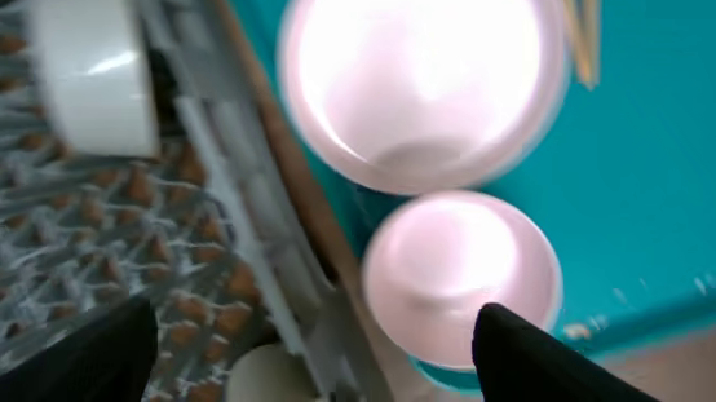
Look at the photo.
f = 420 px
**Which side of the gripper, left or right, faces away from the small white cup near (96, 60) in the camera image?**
Right

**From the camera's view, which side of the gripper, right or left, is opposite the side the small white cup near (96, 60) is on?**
Right

